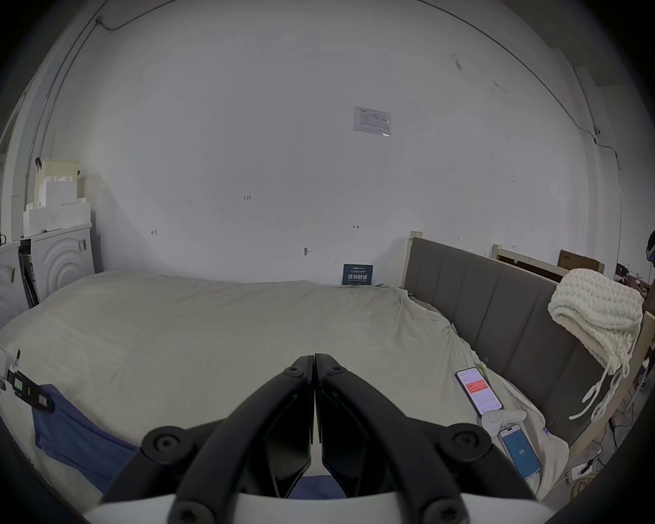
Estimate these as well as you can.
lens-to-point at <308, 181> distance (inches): 42.7
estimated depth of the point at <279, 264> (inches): 45.9
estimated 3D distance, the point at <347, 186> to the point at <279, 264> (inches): 22.9
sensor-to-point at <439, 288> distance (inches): 32.1
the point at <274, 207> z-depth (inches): 43.1
